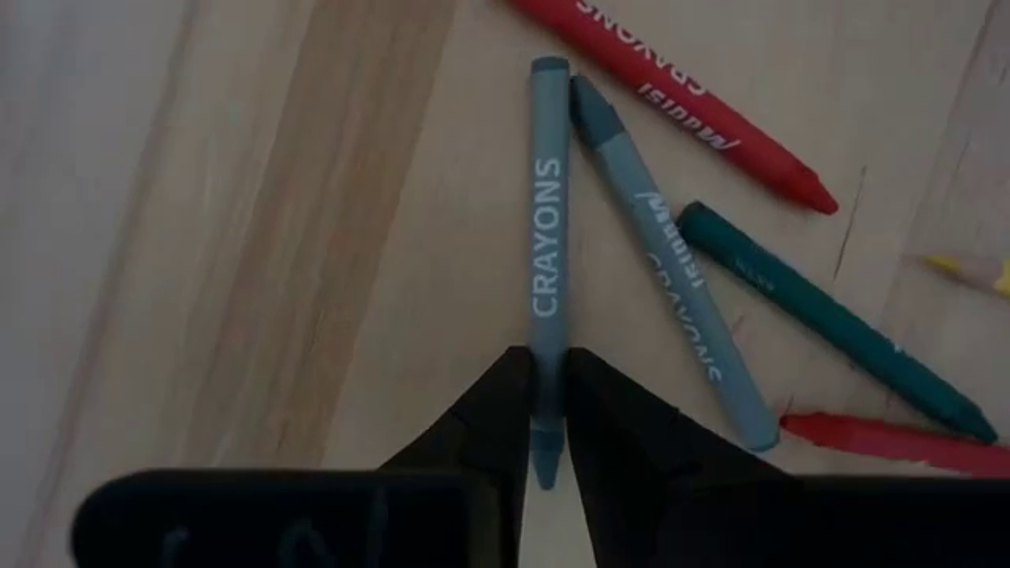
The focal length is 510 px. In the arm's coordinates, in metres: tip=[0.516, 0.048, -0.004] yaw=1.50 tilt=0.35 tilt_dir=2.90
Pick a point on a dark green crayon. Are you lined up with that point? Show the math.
Dark green crayon: at (821, 316)
Going straight down, the gripper lands at: (555, 377)
Offset right in the image ≈ 0.055 m
Offset up in the image ≈ 0.013 m
Image right, in the arm's axes = (cos(yaw), sin(yaw)) = (cos(1.50), sin(1.50)) = (0.071, 0.997)
Image up, in the arm's axes = (-sin(yaw), cos(yaw)) = (-0.997, 0.071)
Move = offset right × image right + offset up × image up = 0.055 × (0.071, 0.997) + 0.013 × (-0.997, 0.071) = (-0.009, 0.056) m
Target = tip + move = (0.516, 0.048) + (-0.009, 0.056) = (0.507, 0.104) m
Length of the move = √((-0.009)² + 0.056²) = 0.057 m
Lined up (within 0.02 m)? 0.057 ≥ 0.02, so no
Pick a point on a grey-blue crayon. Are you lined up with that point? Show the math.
Grey-blue crayon: at (546, 259)
Going straight down, the gripper lands at: (555, 377)
Offset right in the image ≈ -0.003 m
Offset up in the image ≈ 0.025 m
Image right, in the arm's axes = (cos(yaw), sin(yaw)) = (cos(1.50), sin(1.50)) = (0.071, 0.997)
Image up, in the arm's axes = (-sin(yaw), cos(yaw)) = (-0.997, 0.071)
Move = offset right × image right + offset up × image up = -0.003 × (0.071, 0.997) + 0.025 × (-0.997, 0.071) = (-0.025, -0.001) m
Target = tip + move = (0.516, 0.048) + (-0.025, -0.001) = (0.491, 0.047) m
Length of the move = √((-0.025)² + (-0.001)²) = 0.025 m
Lined up (within 0.02 m)? 0.025 ≥ 0.02, so no
